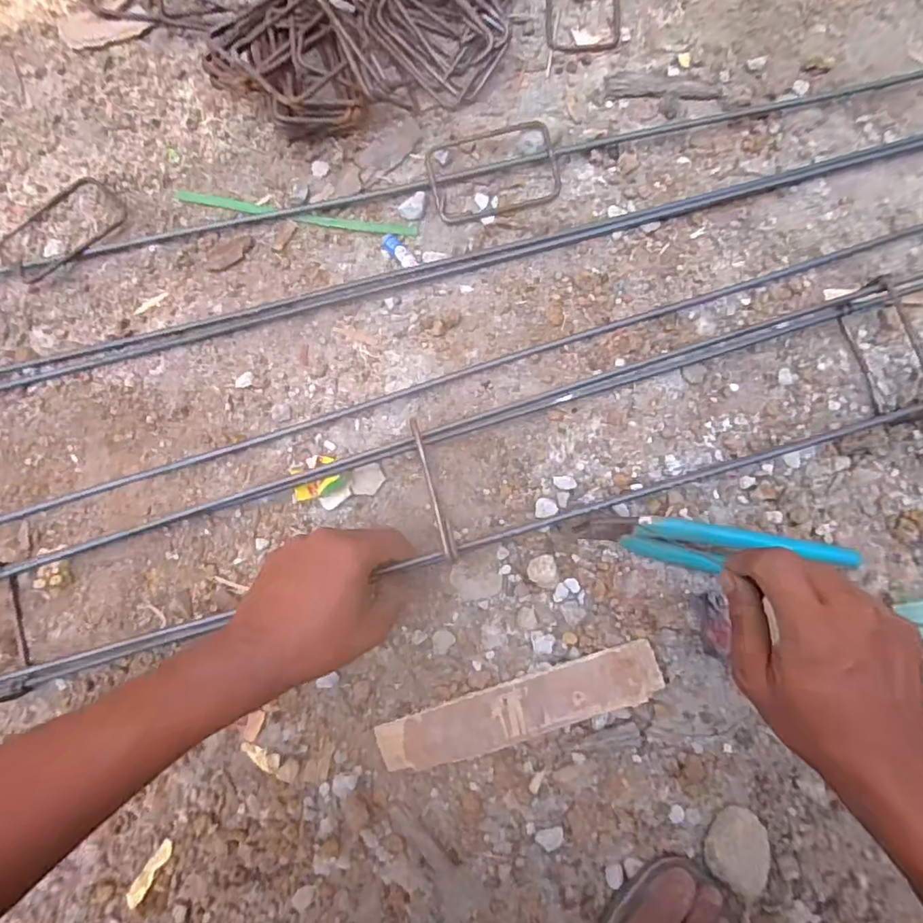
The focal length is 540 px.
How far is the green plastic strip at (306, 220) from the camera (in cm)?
51.1
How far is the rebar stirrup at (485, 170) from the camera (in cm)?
49.8
